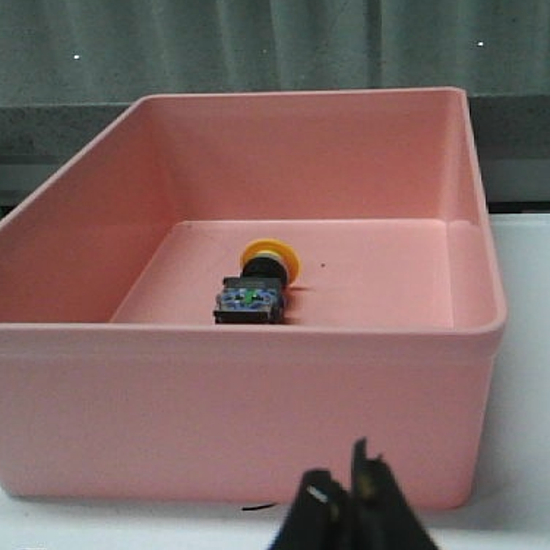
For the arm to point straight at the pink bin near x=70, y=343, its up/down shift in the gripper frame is 3.2 centimeters down.
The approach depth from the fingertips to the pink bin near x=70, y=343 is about 15.8 centimeters.
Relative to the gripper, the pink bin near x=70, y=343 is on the left.
